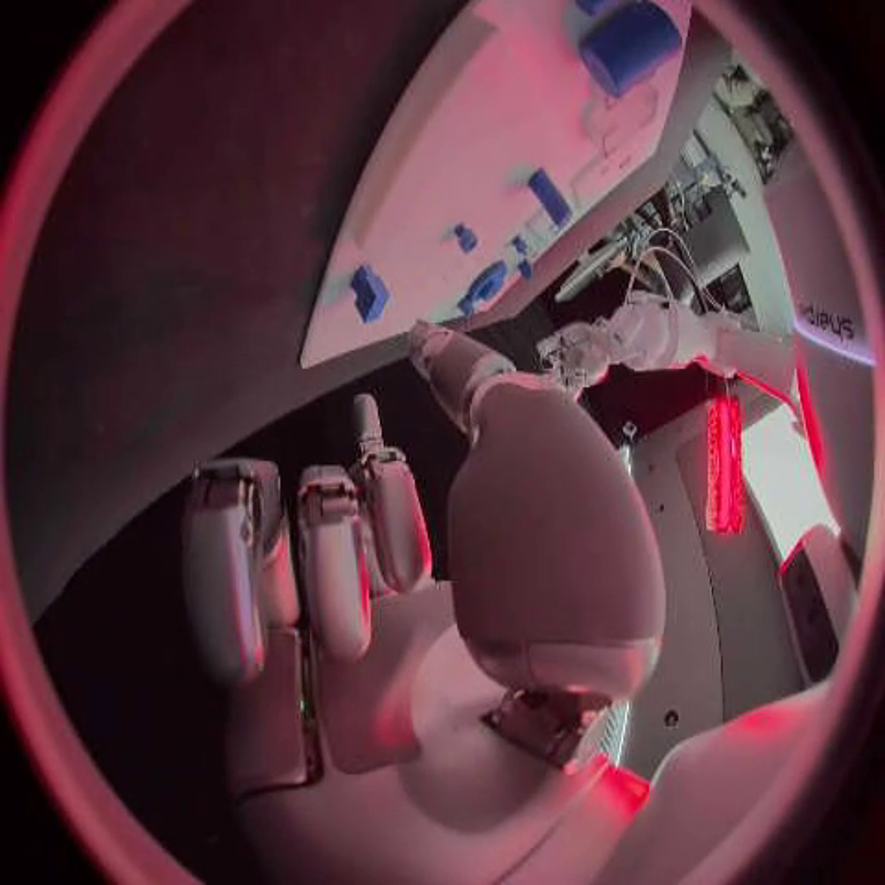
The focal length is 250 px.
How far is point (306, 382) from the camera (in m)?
0.235
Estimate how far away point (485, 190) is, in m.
0.130
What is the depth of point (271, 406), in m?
0.219
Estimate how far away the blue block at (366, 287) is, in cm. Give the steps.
True span ~ 2.8 cm
Opposite edges: (358, 271), (379, 314)
Span in pixels = sqrt((379 - 358)**2 + (314 - 271)**2) = 48 px
Distance from the camera = focal length * true span / span in pixels = 250 * 2.8 / 48 = 14.6 cm
